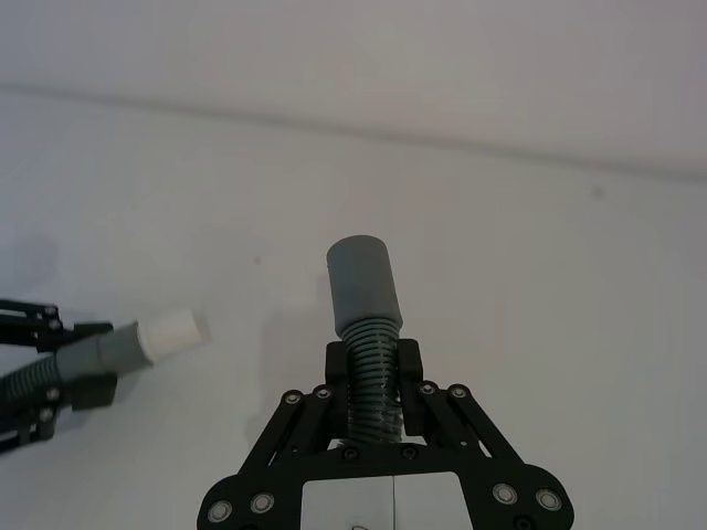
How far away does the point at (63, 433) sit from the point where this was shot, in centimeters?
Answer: Somewhere near 22.9cm.
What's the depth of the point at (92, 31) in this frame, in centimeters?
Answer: Looks like 40.1cm.
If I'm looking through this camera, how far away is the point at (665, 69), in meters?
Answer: Approximately 0.330m.
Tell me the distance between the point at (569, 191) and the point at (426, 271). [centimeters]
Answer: Roughly 12.9cm.
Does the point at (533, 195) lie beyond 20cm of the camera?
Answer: Yes
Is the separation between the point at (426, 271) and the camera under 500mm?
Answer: Yes
